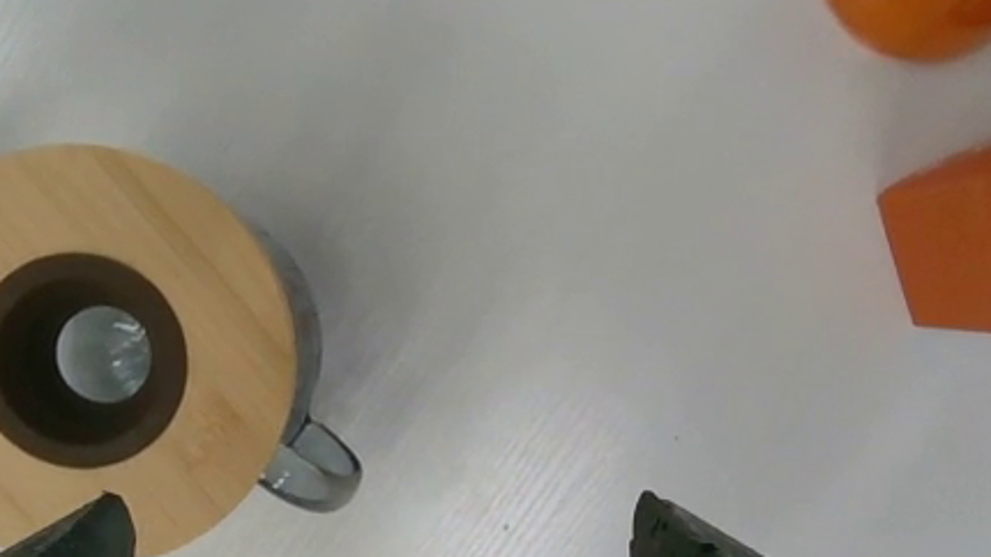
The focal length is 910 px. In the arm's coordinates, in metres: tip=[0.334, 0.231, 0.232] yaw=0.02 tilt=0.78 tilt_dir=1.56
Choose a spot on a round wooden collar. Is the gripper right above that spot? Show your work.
Round wooden collar: pixel (49, 233)
Spot straight below the gripper: (374, 396)
Gap right in the picture: about -0.090 m
Gap up in the picture: about 0.055 m
Picture right, in the arm's axes = (cos(yaw), sin(yaw)) = (cos(0.02), sin(0.02)) = (1.000, 0.020)
Picture up, in the arm's axes = (-sin(yaw), cos(yaw)) = (-0.020, 1.000)
Move = gap right * picture right + gap up * picture up = -0.090 * (1.000, 0.020) + 0.055 * (-0.020, 1.000) = (-0.091, 0.053) m
Target = tip + move = (0.334, 0.231) + (-0.091, 0.053) = (0.243, 0.284) m
Distance to move = sqrt((-0.091)^2 + 0.053^2) = 0.105 m
Lined up (within 0.02 m)? 0.105 >= 0.02, so no
